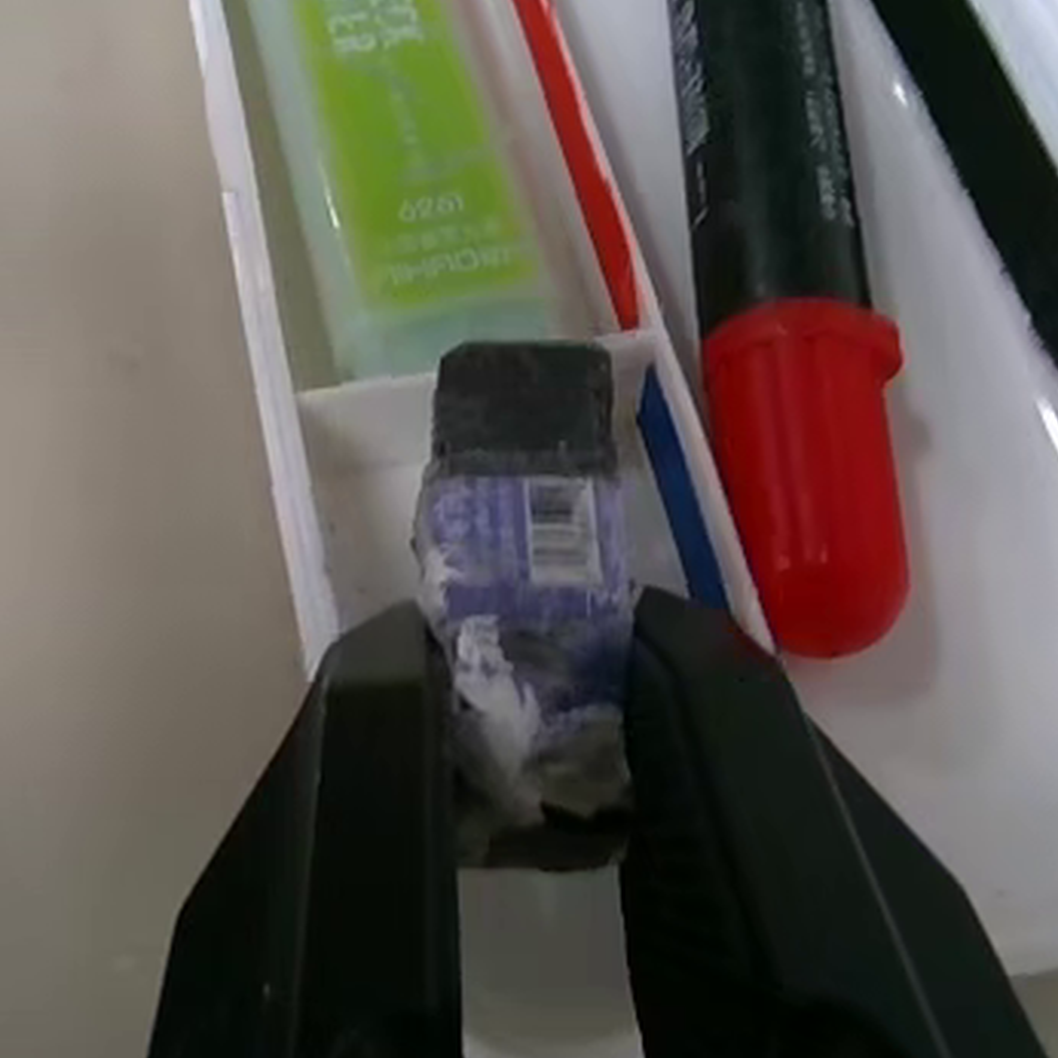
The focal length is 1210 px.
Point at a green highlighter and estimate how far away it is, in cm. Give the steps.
Location: (417, 215)
Opposite edges: (272, 98), (471, 48)
Span in pixels = sqrt((471 - 272)**2 + (98 - 48)**2) = 205 px
True span ~ 2.3 cm
Distance = focal length * true span / span in pixels = 1210 * 2.3 / 205 = 13.6 cm
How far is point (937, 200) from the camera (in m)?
0.142
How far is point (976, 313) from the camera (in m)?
0.136
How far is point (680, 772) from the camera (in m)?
0.071
